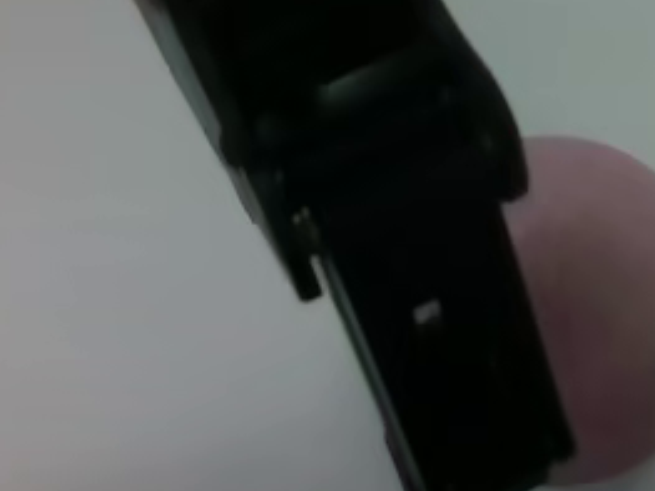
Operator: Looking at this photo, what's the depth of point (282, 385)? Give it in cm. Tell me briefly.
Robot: Estimated at 39.6cm.
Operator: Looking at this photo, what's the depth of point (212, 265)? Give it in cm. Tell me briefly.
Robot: Estimated at 40.6cm.
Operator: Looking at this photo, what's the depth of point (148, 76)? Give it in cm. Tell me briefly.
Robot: Estimated at 42.0cm.
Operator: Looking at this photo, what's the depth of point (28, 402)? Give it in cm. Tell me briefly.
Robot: Estimated at 41.6cm.
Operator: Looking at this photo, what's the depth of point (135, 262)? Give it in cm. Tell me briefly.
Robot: Estimated at 41.2cm.
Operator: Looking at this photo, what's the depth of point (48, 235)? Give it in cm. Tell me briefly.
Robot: Estimated at 42.1cm.
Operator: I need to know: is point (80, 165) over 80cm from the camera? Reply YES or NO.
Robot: NO
